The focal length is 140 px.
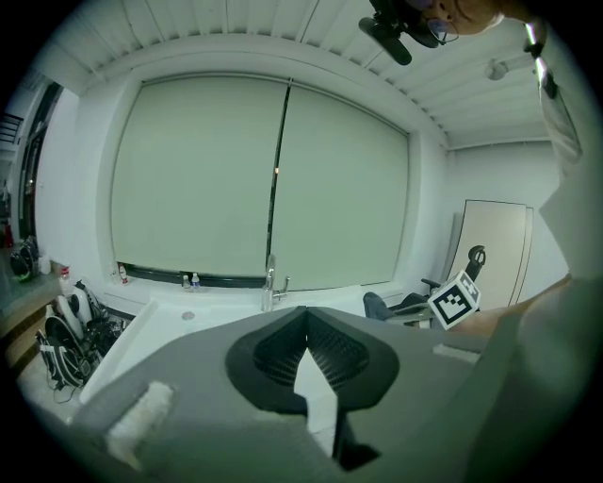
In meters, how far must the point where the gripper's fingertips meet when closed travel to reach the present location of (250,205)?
1.14

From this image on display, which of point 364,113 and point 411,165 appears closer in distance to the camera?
point 364,113

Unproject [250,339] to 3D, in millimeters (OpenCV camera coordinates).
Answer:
(-28, 54, 64)

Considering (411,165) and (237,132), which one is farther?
(411,165)

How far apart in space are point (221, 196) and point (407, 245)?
212.3 centimetres

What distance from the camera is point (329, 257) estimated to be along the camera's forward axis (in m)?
1.39

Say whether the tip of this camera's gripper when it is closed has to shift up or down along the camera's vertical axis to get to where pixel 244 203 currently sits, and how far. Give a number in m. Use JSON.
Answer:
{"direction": "up", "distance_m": 0.337}

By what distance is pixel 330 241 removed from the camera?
1364 mm

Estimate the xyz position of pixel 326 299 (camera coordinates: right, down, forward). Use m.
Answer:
(0.114, 0.296, 0.647)

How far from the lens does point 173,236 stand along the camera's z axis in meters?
0.95

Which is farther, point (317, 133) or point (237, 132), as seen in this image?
point (317, 133)

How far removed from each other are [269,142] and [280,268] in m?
1.11

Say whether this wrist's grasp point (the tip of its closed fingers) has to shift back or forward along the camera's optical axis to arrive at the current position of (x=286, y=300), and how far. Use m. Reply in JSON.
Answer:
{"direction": "forward", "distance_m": 0.489}

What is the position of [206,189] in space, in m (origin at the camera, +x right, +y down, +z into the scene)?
(-0.772, -0.393, 0.986)

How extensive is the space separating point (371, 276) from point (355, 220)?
2.466ft

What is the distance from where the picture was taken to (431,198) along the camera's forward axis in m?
1.54

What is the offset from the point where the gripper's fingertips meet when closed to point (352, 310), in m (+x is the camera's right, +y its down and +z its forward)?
(0.231, 0.296, 0.507)

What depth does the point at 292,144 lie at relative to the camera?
3.680 ft

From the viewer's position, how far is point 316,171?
48.01 inches

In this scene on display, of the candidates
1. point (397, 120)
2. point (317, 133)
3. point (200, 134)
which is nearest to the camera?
point (200, 134)

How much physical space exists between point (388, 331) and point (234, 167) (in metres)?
1.29

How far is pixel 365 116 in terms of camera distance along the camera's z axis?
1276 mm

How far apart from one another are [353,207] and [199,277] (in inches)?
63.03

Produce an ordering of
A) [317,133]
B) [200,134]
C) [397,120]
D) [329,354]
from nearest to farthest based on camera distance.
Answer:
[329,354], [200,134], [317,133], [397,120]

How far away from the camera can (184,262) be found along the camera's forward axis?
1011mm

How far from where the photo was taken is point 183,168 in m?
0.89

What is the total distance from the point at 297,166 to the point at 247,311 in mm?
1144
